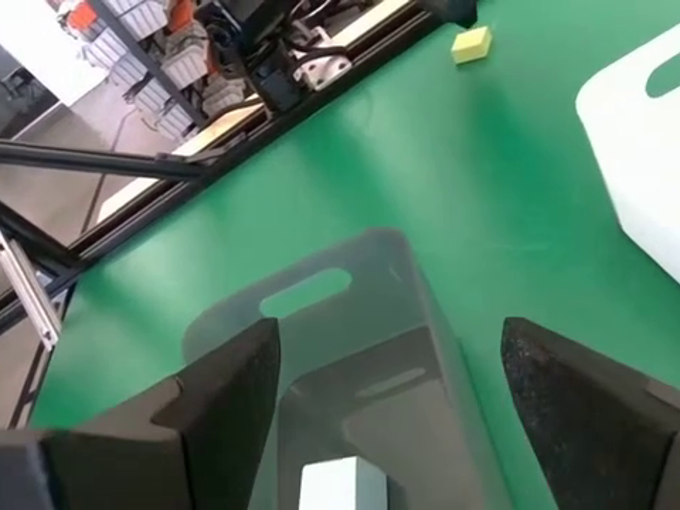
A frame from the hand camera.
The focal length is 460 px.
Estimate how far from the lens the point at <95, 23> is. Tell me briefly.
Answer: Close to 2032 mm.
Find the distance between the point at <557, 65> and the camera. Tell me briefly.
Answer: 358 mm from the camera.
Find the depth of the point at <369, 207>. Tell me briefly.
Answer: Around 371 mm.
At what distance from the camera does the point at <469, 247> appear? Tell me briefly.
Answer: It's 293 mm away.
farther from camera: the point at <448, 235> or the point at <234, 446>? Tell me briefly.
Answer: The point at <448, 235> lies farther out.
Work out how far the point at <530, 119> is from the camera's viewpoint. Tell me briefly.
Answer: Estimated at 336 mm.
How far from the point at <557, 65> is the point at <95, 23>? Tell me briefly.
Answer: I get 2269 mm.
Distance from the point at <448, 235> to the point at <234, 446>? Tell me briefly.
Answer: Just about 255 mm.
